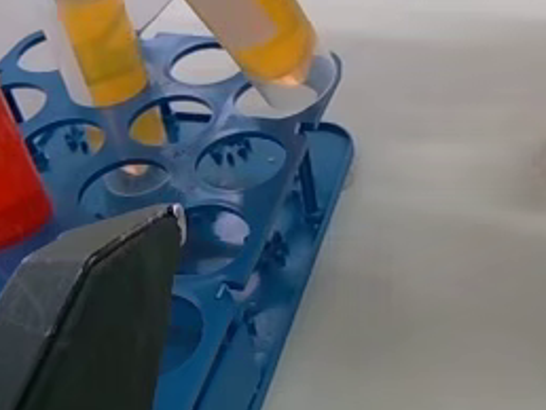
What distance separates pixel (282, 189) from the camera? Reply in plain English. Measured from the camera, pixel (282, 189) is 10.0 inches away.
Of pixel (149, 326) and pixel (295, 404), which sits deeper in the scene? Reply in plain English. Of pixel (149, 326) and pixel (295, 404), the one sitting further away is pixel (295, 404).
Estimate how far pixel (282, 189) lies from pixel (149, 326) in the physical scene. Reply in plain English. The distance separating pixel (149, 326) and pixel (282, 189) is roughly 6.5 inches.
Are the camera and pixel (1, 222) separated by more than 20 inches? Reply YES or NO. NO
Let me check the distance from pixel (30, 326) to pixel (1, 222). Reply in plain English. Measured point to point, pixel (30, 326) and pixel (1, 222) are 7.7 inches apart.
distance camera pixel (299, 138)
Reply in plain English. The z-distance from the camera to pixel (299, 138) is 10.7 inches.
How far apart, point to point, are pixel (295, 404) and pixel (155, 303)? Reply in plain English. Measured in 3D, the distance from pixel (295, 404) to pixel (155, 303) is 6.5 inches.
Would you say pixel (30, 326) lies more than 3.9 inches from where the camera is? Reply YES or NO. NO
